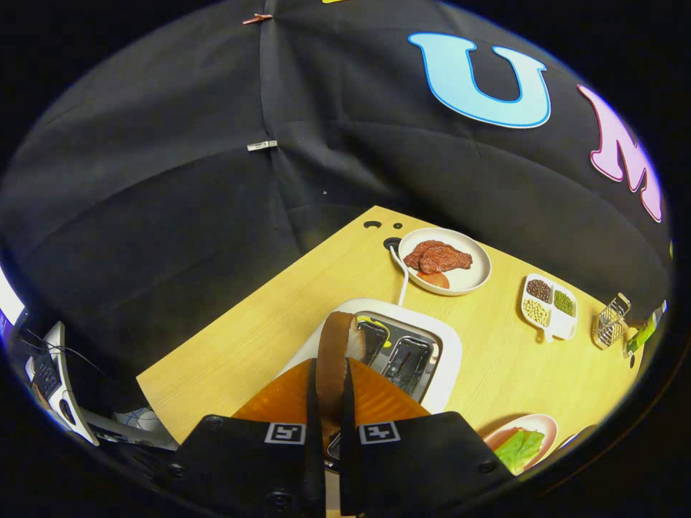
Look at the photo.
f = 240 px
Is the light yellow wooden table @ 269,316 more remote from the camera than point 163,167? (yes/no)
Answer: No.
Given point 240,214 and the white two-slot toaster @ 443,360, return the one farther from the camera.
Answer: Point 240,214.
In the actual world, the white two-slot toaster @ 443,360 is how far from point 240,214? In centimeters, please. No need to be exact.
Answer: Around 73cm.
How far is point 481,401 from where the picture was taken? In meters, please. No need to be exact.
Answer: Around 0.23m.
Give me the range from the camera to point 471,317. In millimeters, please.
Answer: Around 362mm.
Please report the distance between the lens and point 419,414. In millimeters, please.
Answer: Around 75mm.
